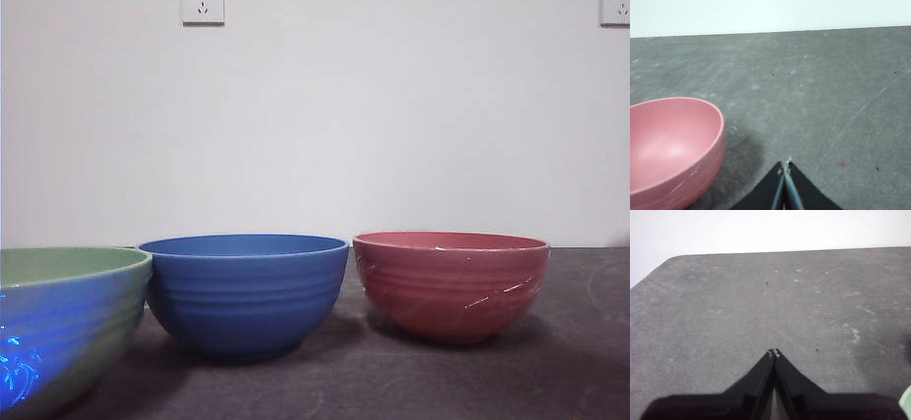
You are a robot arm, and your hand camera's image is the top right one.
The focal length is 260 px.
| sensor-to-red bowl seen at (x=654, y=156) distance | 31.3 cm. |
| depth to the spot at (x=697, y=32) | 81.6 cm. |
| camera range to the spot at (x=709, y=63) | 60.3 cm. |
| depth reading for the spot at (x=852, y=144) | 31.4 cm. |
